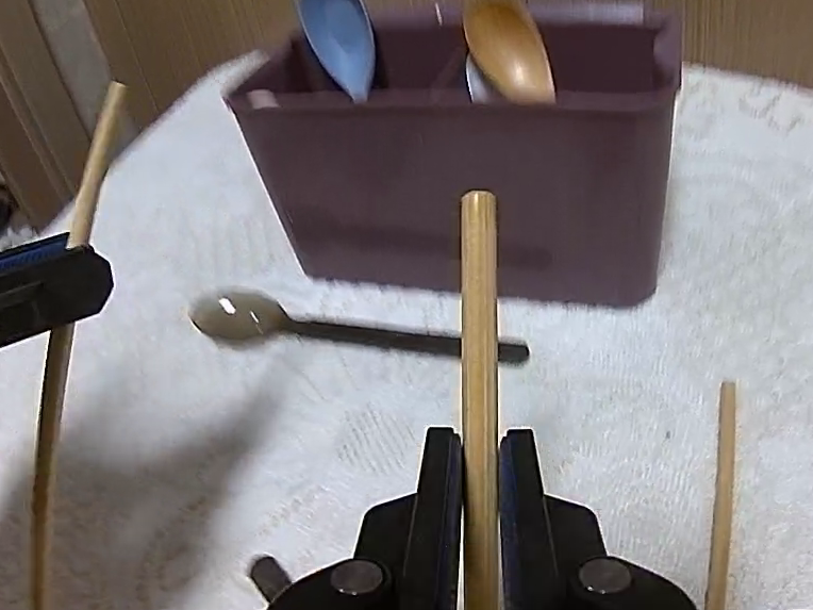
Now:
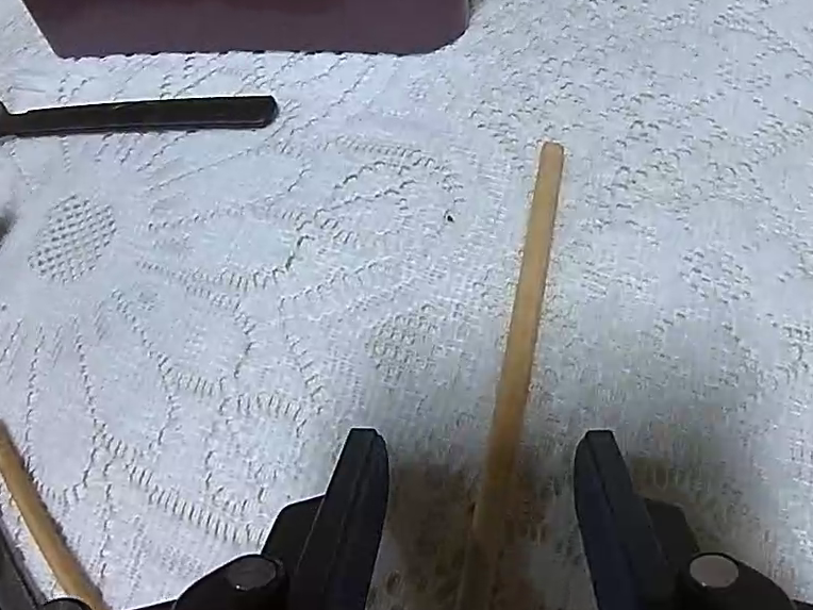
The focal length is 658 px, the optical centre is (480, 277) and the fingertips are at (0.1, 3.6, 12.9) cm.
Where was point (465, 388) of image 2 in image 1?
[688, 544]
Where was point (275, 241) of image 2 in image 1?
[551, 451]
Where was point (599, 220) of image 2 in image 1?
[760, 433]
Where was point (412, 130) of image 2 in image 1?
[633, 371]
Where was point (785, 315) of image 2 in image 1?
out of view
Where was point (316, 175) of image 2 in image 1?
[571, 404]
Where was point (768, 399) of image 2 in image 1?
out of view
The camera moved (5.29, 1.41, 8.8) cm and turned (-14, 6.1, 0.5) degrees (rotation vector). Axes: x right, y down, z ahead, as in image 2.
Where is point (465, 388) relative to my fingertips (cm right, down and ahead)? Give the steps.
Match in image 1: (688, 544)
Lens distortion: too large to triangulate
Estimated depth: about 14.1 cm
Right of the camera = (x - centre x) * depth / focal length = (465 - 480) * 14.1 / 658 = -0.3 cm
Down from the camera = (y - centre y) * depth / focal length = (388 - 277) * 14.1 / 658 = 2.4 cm
Offset = (right, down, depth) - fingertips = (-0.3, 2.4, 14.1) - (0.1, 3.6, 12.9) = (-0.4, -1.2, 1.2) cm
Is that point where the fingertips would close? maybe
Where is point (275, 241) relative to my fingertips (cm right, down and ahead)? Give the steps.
Match in image 1: (551, 451)
Lens distortion: small
Corrected for the turn = (551, 451) rotated by (14, -6.1, -0.5) degrees = (480, 285)
Parallax in x = 480 - 275 = 205 px
Pixels from centre = 480 - 480 = 0 px
Depth = (focal length * move right - pixels from centre * move ahead) / parallax = (658 * 5.29 - 0 * 8.8) / 205 = (3480.82 - 0) / 205 = 3480.82 / 205 = 17.0 cm
Right of the camera: about -5.5 cm
Down from the camera: about -1.0 cm
Offset = (right, down, depth) - fingertips = (-5.5, -1.0, 17.0) - (0.1, 3.6, 12.9) = (-5.6, -4.6, 4.1) cm
Is that point where the fingertips would close? no
